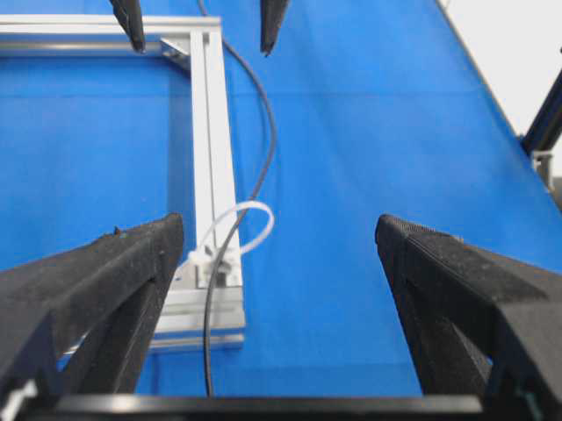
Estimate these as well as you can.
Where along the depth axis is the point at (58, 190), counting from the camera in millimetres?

437

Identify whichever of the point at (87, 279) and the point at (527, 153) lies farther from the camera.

point at (527, 153)

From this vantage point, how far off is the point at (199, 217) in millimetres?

406

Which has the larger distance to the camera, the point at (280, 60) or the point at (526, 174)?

point at (280, 60)

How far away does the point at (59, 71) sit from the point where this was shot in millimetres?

534

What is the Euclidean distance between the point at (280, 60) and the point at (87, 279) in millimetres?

528

